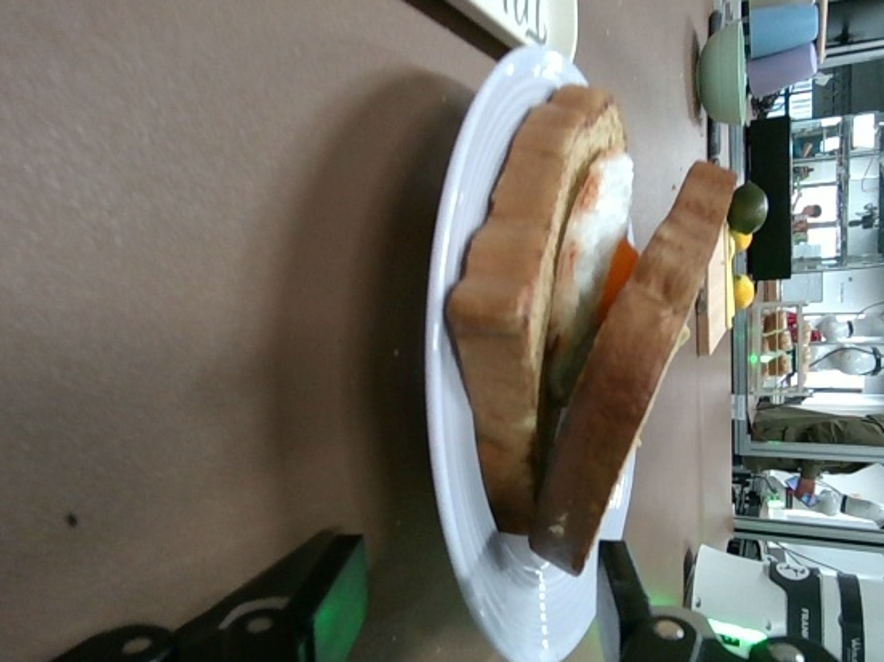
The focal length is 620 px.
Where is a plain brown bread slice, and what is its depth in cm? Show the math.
Location: (639, 334)
Endpoints: (593, 347), (661, 376)
Size in the image = sqrt((661 - 593)^2 + (376 - 347)^2) = 74 px
True size: about 1.9 cm
Distance = focal length * true size / size in the image = 620 * 1.9 / 74 = 15.9 cm
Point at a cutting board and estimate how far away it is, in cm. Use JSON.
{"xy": [714, 310], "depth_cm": 90.5}
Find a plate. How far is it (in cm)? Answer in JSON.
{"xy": [533, 609], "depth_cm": 20.6}
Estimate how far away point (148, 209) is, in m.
0.114
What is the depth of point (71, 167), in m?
0.101
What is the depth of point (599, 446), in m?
0.168
